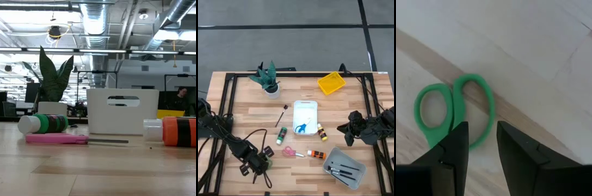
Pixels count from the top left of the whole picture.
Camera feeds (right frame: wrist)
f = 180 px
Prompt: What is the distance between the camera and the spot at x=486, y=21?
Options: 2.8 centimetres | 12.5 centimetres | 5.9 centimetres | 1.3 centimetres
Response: 12.5 centimetres

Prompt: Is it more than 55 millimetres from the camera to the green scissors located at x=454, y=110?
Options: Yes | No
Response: Yes

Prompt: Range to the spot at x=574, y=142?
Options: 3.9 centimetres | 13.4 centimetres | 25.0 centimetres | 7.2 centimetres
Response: 13.4 centimetres

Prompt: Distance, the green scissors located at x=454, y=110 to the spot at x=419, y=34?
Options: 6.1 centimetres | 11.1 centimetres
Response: 6.1 centimetres

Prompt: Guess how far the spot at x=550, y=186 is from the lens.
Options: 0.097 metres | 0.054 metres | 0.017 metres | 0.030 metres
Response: 0.054 metres

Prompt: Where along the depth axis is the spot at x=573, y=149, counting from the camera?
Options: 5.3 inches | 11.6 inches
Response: 5.3 inches

